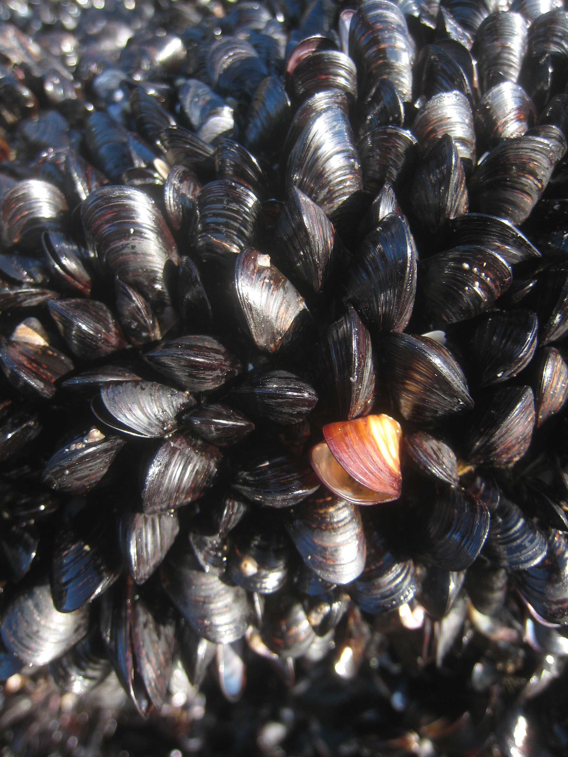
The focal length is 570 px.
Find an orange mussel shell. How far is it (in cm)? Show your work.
Position in the image: (360, 459)
Edges: (323, 435), (400, 483)
Size in the image = √((400 − 323)² + (483 − 435)²) = 91 px
Real size ≈ 2.3 cm
Distance from the camera = focal length × real size ÷ size in the image = 570 × 2.3 ÷ 91 = 14.4 cm
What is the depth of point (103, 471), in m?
0.150
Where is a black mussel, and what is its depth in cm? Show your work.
Position in the image: (129, 239)
Edges: (99, 189), (167, 304)
Size in the image = √((167 − 99)² + (304 − 189)²) = 134 px
Real size ≈ 3.7 cm
Distance from the camera = focal length × real size ÷ size in the image = 570 × 3.7 ÷ 134 = 15.7 cm
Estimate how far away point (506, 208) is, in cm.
16.1
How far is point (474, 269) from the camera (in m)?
0.146
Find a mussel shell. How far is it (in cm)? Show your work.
Position in the image: (385, 275)
Edges: (380, 330), (389, 215)
Size in the image = √((389 − 380)² + (330 − 215)²) = 115 px
Real size ≈ 2.9 cm
Distance from the camera = focal length × real size ÷ size in the image = 570 × 2.9 ÷ 115 = 14.4 cm
